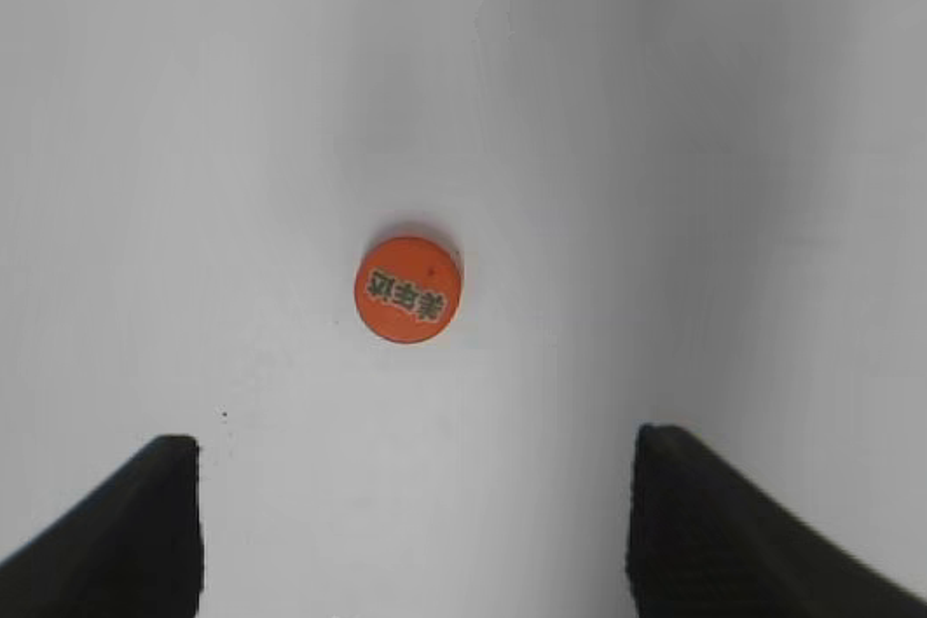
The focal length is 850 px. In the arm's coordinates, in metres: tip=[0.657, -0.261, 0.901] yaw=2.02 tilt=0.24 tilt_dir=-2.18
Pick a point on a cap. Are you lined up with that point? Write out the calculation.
Cap: pixel (411, 290)
Where the gripper would land: (459, 318)
Error right in the image ≈ -0.013 m
Error up in the image ≈ 0.008 m
Image right, in the arm's axes = (cos(yaw), sin(yaw)) = (cos(2.02), sin(2.02)) = (-0.434, 0.901)
Image up, in the arm's axes = (-sin(yaw), cos(yaw)) = (-0.901, -0.434)
Move = error right * image right + error up * image up = -0.013 * (-0.434, 0.901) + 0.008 * (-0.901, -0.434) = (-0.002, -0.015) m
Target = tip + move = (0.657, -0.261) + (-0.002, -0.015) = (0.655, -0.276) m
Distance to move = sqrt((-0.002)^2 + (-0.015)^2) = 0.015 m
Lined up (within 0.02 m)? 0.015 < 0.02, so yes
